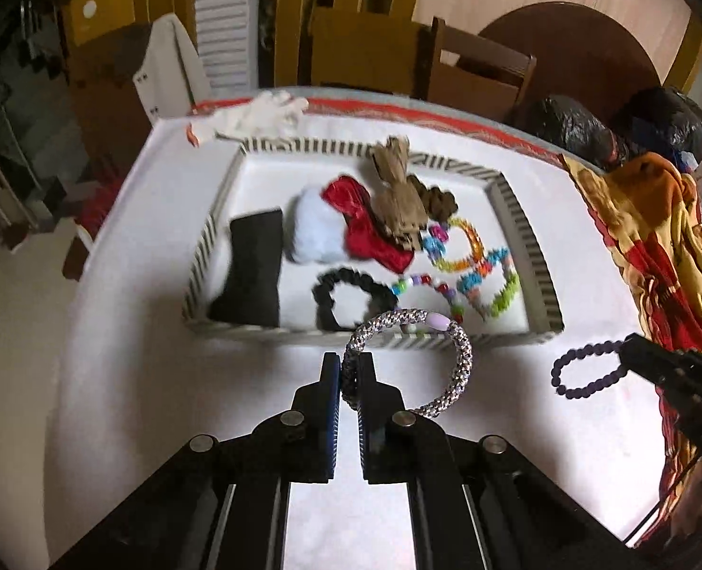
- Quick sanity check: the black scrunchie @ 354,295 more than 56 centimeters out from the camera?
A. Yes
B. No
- B
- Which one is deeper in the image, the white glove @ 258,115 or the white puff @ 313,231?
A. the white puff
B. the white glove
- B
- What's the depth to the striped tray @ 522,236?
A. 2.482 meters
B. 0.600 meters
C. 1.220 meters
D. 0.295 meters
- D
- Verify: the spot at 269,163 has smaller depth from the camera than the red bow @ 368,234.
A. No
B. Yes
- A
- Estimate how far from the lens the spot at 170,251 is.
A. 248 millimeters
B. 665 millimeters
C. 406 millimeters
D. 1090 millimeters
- A
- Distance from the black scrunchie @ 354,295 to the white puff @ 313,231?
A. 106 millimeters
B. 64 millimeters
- B
